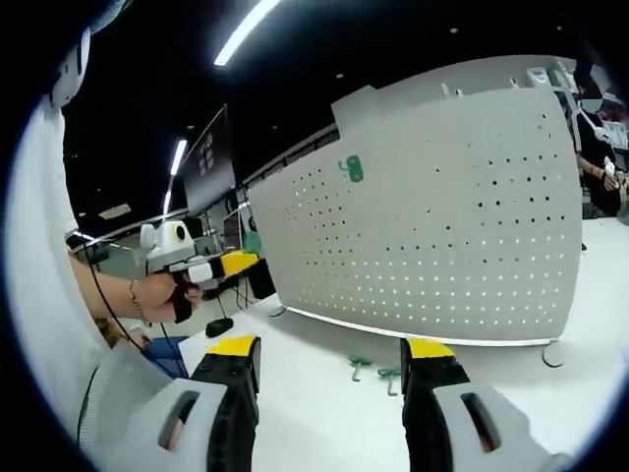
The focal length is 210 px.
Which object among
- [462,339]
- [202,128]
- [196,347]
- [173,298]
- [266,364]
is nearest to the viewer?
[173,298]

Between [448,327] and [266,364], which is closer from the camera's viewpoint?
[448,327]

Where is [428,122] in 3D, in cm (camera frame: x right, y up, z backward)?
(13.8, 16.2, -22.4)

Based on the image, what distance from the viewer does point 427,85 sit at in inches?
75.57

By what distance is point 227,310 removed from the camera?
246.0 cm

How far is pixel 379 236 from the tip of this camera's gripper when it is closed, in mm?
228

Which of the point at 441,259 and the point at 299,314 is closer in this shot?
the point at 441,259

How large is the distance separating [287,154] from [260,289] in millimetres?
3963

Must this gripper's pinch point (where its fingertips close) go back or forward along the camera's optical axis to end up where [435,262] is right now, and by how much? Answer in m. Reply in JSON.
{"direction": "forward", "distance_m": 0.154}

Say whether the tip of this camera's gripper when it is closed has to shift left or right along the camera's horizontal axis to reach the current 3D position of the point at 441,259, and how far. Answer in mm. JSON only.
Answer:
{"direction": "right", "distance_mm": 158}

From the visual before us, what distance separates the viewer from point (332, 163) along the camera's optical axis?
34.9 cm

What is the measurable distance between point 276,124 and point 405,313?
143.83 inches

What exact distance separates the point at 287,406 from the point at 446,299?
30.3 centimetres

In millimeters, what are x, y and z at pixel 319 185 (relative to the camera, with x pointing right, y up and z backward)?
(-13, 107, -384)

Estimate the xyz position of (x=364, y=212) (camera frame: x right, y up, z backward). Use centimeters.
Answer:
(6.2, 4.8, -33.9)

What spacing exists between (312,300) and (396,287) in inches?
9.50

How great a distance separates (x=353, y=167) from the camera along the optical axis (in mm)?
326

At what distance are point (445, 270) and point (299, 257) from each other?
327 millimetres

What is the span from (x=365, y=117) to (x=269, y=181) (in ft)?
8.622

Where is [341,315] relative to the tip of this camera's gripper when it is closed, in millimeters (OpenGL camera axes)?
(23, -111, -325)

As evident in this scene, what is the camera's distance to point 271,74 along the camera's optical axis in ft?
6.007

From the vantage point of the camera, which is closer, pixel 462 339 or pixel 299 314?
pixel 462 339

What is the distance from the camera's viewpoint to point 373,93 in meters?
2.370

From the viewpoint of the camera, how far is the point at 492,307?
22.8cm

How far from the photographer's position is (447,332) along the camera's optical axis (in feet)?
0.947

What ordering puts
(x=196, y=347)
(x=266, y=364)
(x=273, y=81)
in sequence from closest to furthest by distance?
(x=266, y=364) < (x=196, y=347) < (x=273, y=81)

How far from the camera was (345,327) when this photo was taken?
0.444m
